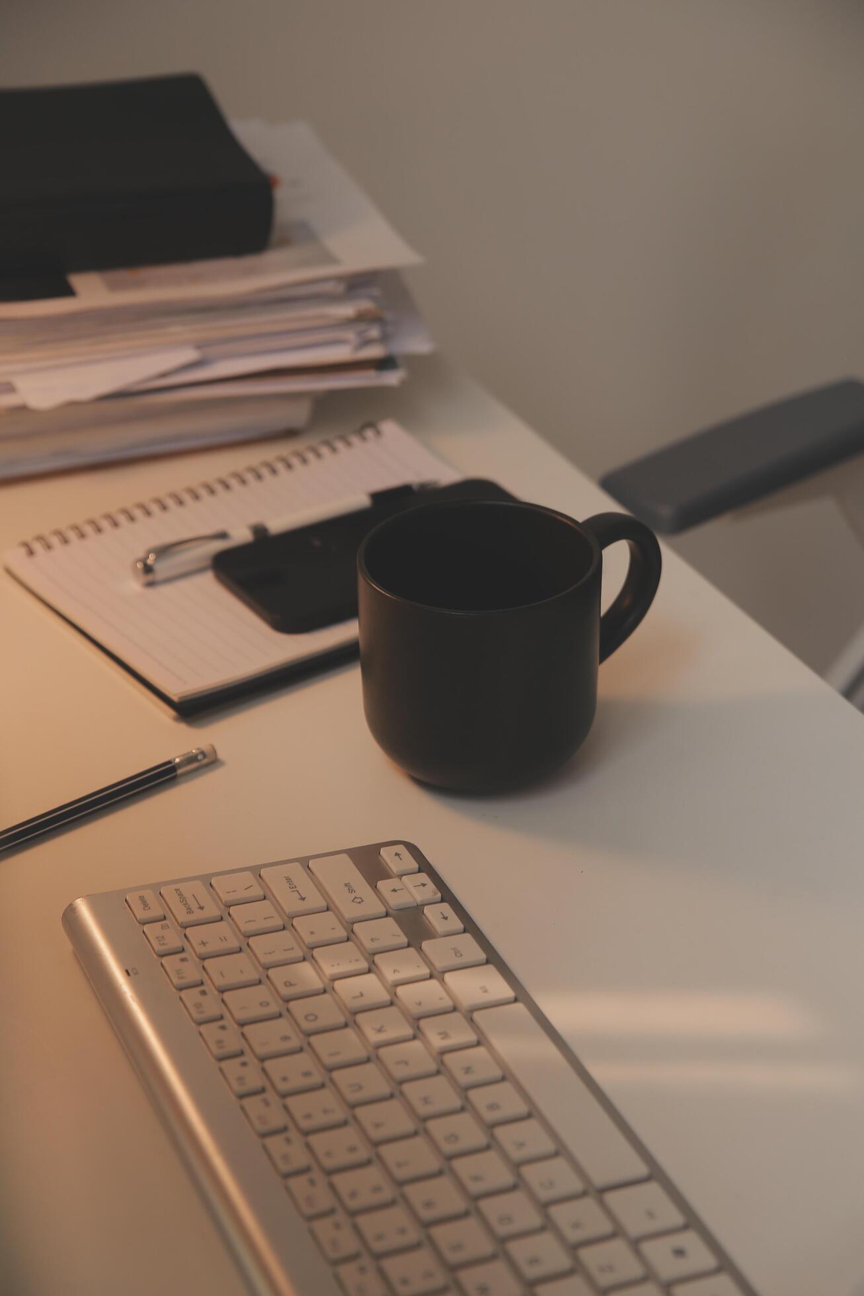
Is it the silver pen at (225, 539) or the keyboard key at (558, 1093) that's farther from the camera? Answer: It would be the silver pen.
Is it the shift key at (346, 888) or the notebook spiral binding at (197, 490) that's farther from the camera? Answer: It would be the notebook spiral binding.
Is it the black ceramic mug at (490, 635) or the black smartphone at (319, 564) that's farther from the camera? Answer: It would be the black smartphone.
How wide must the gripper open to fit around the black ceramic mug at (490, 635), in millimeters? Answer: I'd put it at 99mm.
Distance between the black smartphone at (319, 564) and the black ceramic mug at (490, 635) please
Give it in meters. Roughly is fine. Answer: I'd say 0.16m.
